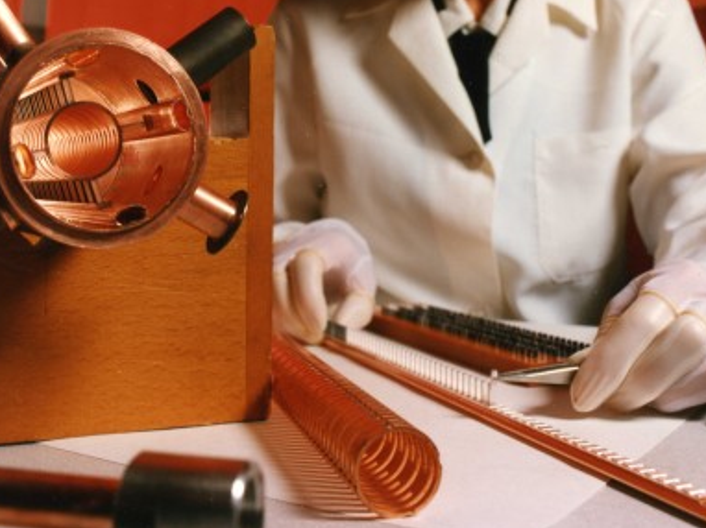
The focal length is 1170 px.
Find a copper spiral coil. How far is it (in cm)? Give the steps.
Pixel: (357, 432)
Edges: (272, 351), (427, 501)
Apparent size = √((427 − 272)² + (501 − 351)²) = 216 px
Real size ≈ 11.5 cm
Distance = focal length × real size / apparent size = 1170 × 11.5 / 216 = 62.3 cm
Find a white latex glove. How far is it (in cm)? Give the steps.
Pixel: (320, 277)
Edges: (320, 340), (322, 220)
Apparent size = √((322 − 320)² + (340 − 220)²) = 120 px
Real size ≈ 11.5 cm
Distance = focal length × real size / apparent size = 1170 × 11.5 / 120 = 112.1 cm
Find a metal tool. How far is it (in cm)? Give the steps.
Pixel: (540, 373)
Edges: (494, 377), (577, 370)
Apparent size = √((577 − 494)² + (377 − 370)²) = 83 px
Real size ≈ 5.8 cm
Distance = focal length × real size / apparent size = 1170 × 5.8 / 83 = 81.8 cm
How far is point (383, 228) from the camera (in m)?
1.541
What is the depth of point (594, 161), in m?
1.443
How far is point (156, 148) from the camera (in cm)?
59.0
